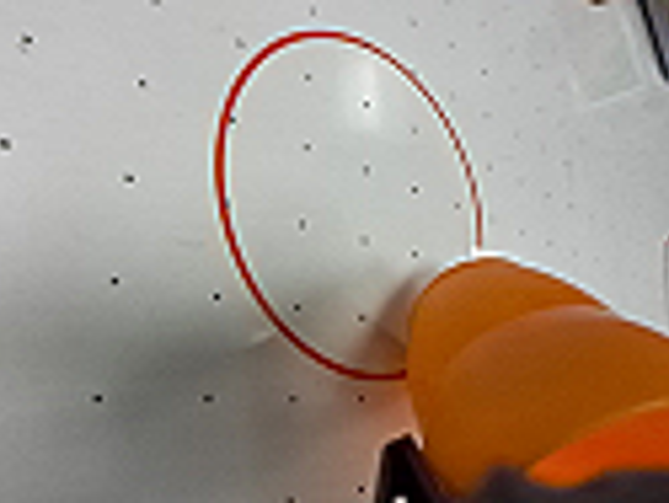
In camera coordinates, point (264,420) has a depth of five inches.
In this image, the depth of point (232,286) is roughly five inches.
The estimated depth of point (302,136) from the camera is six inches.
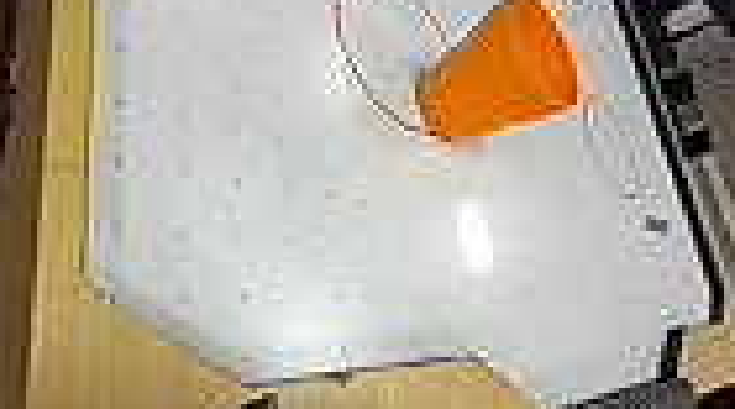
In camera coordinates, point (396,76) has a depth of thirteen inches.
In this image, the depth of point (86,102) is roughly seven inches.
The estimated depth of point (485,322) from the camera is twelve inches.
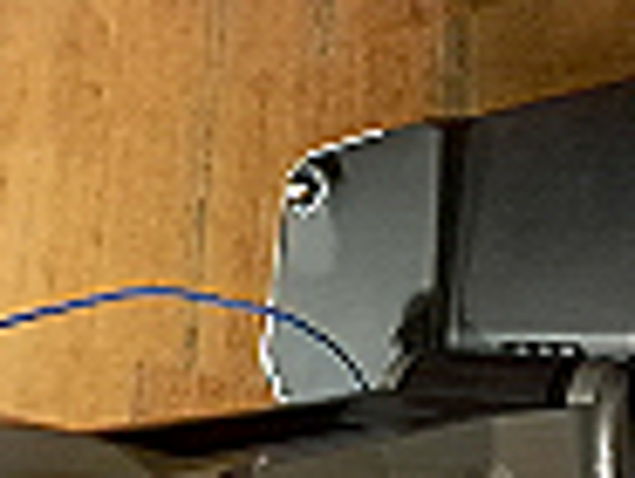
In camera coordinates, point (413,167) has a depth of twenty-five inches.
In this image, the depth of point (542,37) is roughly thirty-two inches.
The estimated depth of point (290,23) from the camera is forty-seven inches.
